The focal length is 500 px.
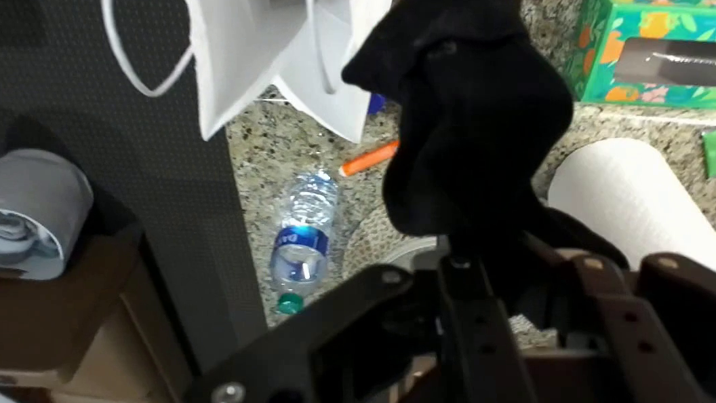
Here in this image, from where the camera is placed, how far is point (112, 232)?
201.5 cm

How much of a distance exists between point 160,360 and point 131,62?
1233 mm

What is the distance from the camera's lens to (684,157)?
1.943 feet

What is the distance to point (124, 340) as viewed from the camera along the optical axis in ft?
6.22

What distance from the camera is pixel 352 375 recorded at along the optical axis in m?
0.12

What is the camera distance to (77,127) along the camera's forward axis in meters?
1.73

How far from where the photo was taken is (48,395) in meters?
2.15

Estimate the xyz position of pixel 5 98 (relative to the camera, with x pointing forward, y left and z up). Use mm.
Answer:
(1680, 1133, 334)

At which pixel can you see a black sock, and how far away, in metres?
(479,108), 0.119 metres

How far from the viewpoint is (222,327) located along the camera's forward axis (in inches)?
93.13

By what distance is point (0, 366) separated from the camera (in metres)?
1.57

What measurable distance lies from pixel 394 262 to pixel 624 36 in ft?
1.31

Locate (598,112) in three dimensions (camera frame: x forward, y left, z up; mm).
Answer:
(567, -283, 105)

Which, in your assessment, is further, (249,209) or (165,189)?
(165,189)

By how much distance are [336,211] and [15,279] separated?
5.259 feet

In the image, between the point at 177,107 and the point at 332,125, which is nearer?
the point at 332,125

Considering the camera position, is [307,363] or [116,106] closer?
[307,363]

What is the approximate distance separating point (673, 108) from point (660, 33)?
10.0 cm
